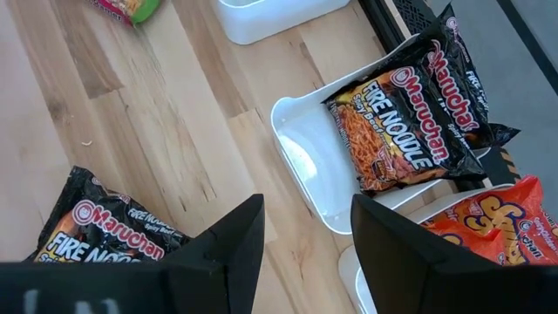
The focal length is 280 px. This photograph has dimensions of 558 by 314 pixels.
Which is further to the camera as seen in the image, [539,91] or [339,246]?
[539,91]

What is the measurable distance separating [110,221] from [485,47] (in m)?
1.586

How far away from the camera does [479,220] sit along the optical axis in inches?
11.06

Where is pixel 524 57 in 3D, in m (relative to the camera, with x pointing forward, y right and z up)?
(1.288, 1.098, 0.467)

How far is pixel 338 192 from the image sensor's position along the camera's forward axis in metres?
0.334

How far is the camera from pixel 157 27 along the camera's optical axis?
34.5 centimetres

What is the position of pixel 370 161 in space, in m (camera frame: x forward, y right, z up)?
(0.304, 0.092, -0.003)

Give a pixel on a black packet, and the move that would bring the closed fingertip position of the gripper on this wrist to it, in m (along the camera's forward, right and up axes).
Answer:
(410, 131), offset (0.164, 0.111, 0.045)

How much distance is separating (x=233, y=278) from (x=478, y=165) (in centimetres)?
26.3

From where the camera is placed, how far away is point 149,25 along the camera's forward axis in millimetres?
344

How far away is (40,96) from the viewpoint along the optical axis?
0.318 m

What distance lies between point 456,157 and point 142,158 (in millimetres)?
323

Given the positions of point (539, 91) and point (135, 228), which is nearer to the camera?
point (135, 228)

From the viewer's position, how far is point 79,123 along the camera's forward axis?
318 millimetres

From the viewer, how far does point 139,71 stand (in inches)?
13.19

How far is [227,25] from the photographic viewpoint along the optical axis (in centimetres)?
32.1

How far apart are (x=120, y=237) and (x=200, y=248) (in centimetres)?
25.3

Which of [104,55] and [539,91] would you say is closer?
[104,55]
